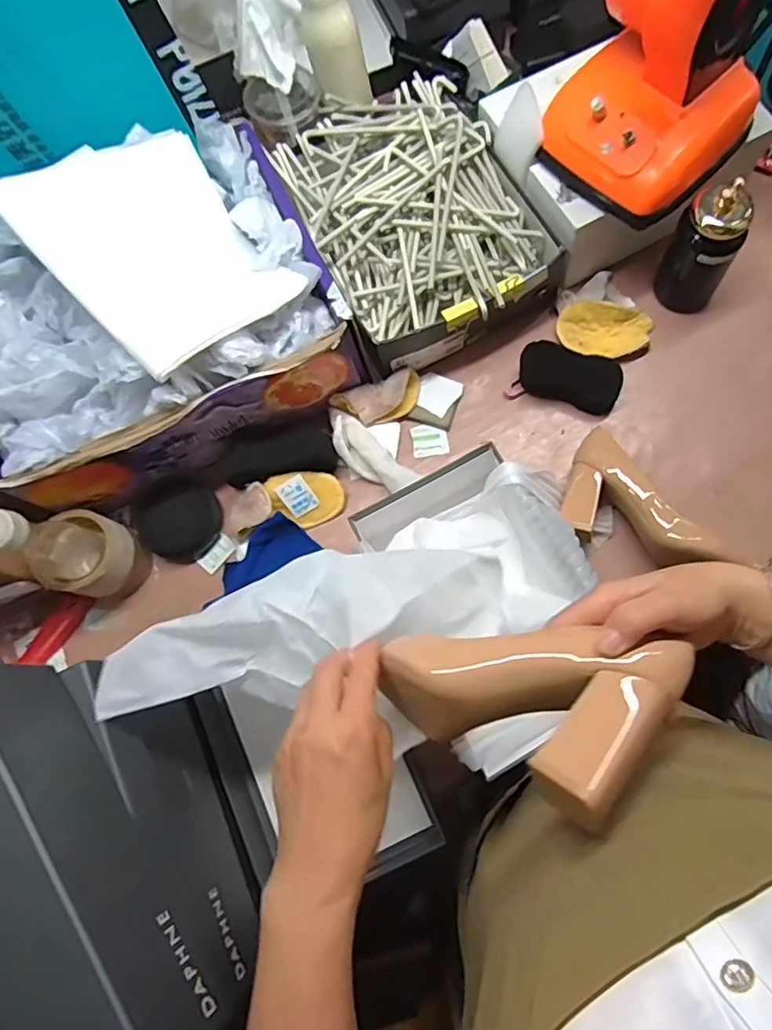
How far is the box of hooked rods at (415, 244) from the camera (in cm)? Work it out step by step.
Opposite edges: (342, 107), (477, 339)
True size across the view ≈ 34.0 cm
Size in the image = √((477 - 342)² + (339 - 107)²) = 268 px
Focal length ≈ 570 px
Distance from the camera = focal length · true size / size in the image = 570 · 34.0 / 268 = 72.3 cm
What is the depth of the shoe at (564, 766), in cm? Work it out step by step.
Opposite edges: (379, 681), (690, 681)
True size across the view ≈ 20.3 cm
Size in the image = 690 - 379 = 311 px
Distance from the camera = focal length · true size / size in the image = 570 · 20.3 / 311 = 37.2 cm
